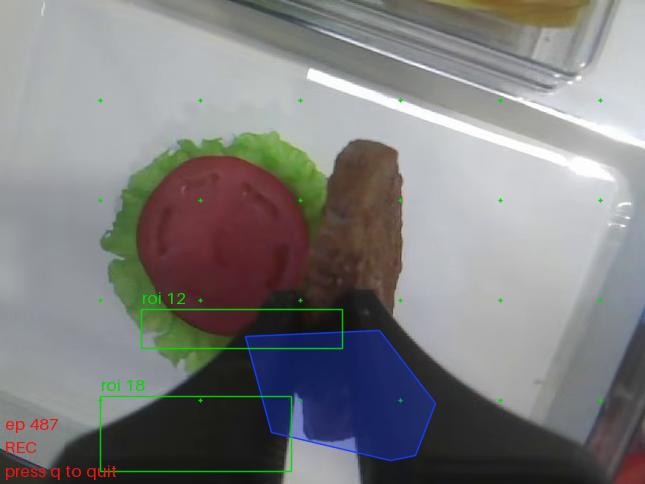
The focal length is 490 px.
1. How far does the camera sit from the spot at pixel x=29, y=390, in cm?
about 27.7 centimeters
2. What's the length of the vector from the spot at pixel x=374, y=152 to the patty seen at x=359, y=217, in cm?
about 2.4 centimeters
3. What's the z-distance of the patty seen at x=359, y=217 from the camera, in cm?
about 12.0 centimeters
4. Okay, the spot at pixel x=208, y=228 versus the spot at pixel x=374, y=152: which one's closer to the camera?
the spot at pixel x=374, y=152
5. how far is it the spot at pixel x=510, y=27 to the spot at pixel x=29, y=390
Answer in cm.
about 30.6 centimeters
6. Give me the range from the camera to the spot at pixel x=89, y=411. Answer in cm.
about 27.4 centimeters
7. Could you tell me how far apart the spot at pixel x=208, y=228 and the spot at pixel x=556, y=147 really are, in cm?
about 17.4 centimeters
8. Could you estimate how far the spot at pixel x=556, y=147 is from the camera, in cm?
about 24.2 centimeters
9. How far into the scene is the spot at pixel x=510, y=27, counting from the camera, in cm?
about 20.5 centimeters
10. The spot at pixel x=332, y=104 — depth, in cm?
about 25.1 centimeters
